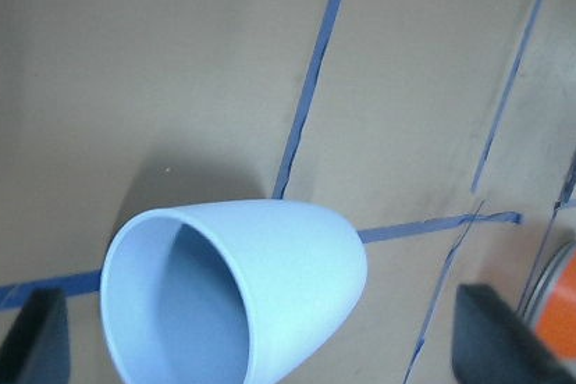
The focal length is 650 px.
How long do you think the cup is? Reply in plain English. The estimate for the length of the cup is 4.6 inches.
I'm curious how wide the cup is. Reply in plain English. Side to side, the width of the cup is about 3.0 inches.
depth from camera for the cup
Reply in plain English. The camera is separated from the cup by 11.9 inches.
